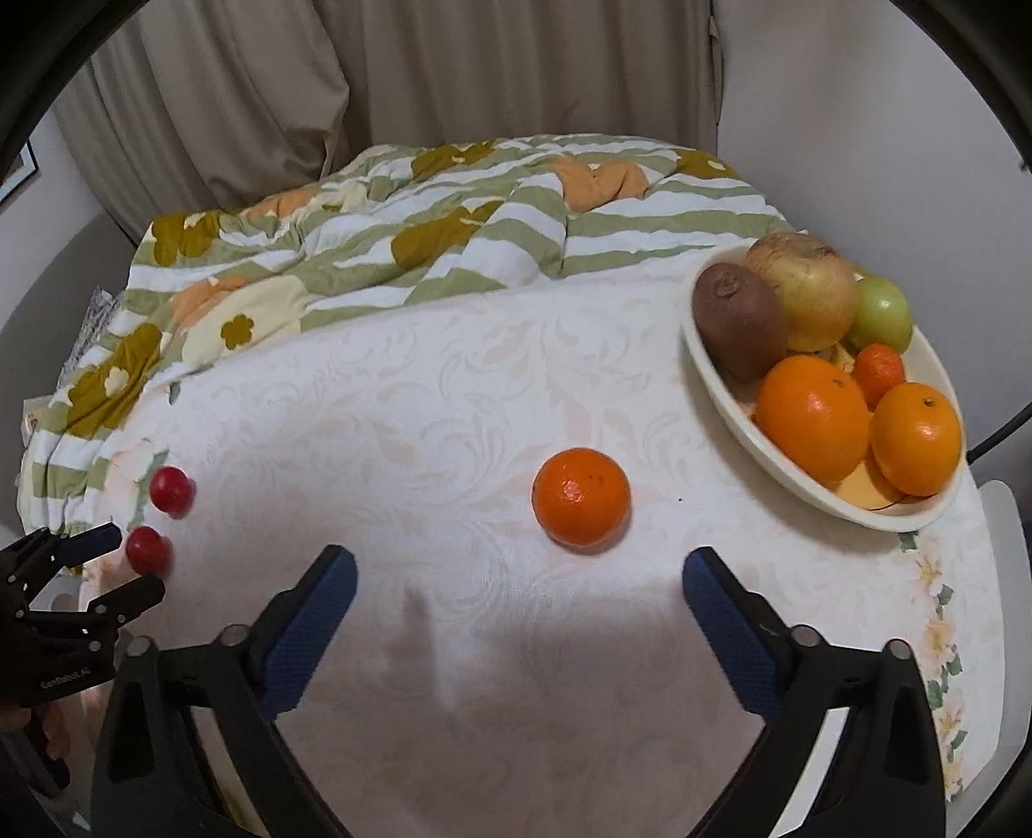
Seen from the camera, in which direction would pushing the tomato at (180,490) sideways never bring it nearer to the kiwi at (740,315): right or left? left
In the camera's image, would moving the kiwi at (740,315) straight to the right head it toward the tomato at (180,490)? no
